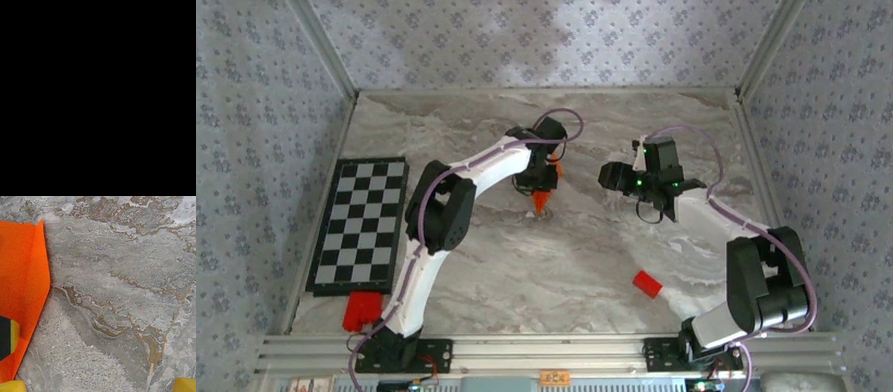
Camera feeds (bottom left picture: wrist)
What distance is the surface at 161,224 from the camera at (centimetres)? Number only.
20.3

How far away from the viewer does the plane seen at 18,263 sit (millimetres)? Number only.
270

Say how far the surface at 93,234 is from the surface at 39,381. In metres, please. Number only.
0.163

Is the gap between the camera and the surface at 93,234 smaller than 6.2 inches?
no

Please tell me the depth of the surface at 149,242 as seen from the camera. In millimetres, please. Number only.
205

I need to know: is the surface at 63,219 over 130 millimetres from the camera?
yes

